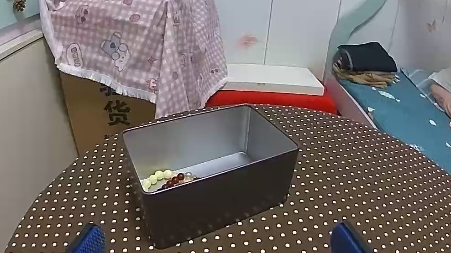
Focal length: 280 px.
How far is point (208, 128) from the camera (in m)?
0.302
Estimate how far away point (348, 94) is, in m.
1.305
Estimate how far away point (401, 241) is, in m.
0.233
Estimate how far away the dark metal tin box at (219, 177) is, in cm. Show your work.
True span ≈ 11.6 cm
Endpoints: (197, 112), (234, 222)
Apparent span = √((234 − 197)² + (222 − 112)²) = 116 px
Depth = focal length × true span ÷ apparent span = 280 × 11.6 ÷ 116 = 28.0 cm
